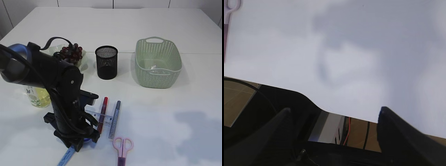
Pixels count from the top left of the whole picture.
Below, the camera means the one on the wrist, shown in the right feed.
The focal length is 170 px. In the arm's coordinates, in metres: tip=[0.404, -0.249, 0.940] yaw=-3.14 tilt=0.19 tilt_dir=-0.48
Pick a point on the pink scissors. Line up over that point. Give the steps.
Pink scissors: pixel (229, 14)
Going straight down, the gripper lands at: (348, 61)
Gap right in the picture: about -0.186 m
Gap up in the picture: about 0.065 m
Picture right, in the arm's axes = (cos(yaw), sin(yaw)) = (cos(-3.14), sin(-3.14)) = (-1.000, -0.002)
Picture up, in the arm's axes = (-sin(yaw), cos(yaw)) = (0.002, -1.000)
Move = gap right * picture right + gap up * picture up = -0.186 * (-1.000, -0.002) + 0.065 * (0.002, -1.000) = (0.186, -0.065) m
Goal = tip + move = (0.404, -0.249) + (0.186, -0.065) = (0.590, -0.314) m
Distance to move = sqrt(0.186^2 + (-0.065)^2) = 0.197 m
Lined up before the move (within 0.02 m)? 0.197 >= 0.02, so no
